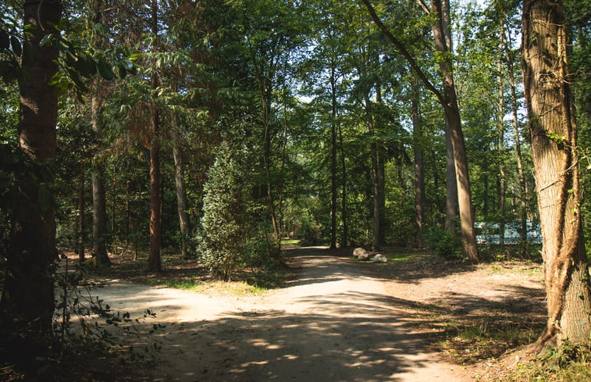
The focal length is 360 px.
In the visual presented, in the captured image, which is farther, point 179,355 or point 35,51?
point 179,355

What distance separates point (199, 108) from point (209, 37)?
2581mm

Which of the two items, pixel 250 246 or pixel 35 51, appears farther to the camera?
pixel 250 246

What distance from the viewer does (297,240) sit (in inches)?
1479

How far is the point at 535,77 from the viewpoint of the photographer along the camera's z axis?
451 cm

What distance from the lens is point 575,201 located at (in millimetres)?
4219

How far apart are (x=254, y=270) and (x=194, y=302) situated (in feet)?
16.7

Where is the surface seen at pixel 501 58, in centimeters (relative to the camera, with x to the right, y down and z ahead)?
(875, -560, 1537)

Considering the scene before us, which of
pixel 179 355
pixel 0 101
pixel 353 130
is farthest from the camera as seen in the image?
pixel 353 130

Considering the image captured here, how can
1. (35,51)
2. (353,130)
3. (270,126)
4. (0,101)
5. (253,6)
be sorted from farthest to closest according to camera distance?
(353,130) > (270,126) > (253,6) > (0,101) > (35,51)

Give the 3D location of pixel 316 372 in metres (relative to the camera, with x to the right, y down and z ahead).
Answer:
(0.27, 2.30, 4.59)

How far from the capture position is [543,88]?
14.5 feet

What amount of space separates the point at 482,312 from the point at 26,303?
308 inches

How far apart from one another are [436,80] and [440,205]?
21974mm

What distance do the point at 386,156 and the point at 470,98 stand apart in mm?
8821

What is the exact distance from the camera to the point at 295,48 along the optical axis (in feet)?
62.2

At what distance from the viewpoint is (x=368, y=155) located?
80.8 feet

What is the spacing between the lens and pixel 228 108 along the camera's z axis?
15.4 m

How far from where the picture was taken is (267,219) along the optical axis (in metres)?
16.2

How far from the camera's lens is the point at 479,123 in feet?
95.3

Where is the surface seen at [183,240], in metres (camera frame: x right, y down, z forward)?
(-5.22, 2.32, 16.81)

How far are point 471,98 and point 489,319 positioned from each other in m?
22.5

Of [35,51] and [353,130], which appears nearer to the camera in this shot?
[35,51]
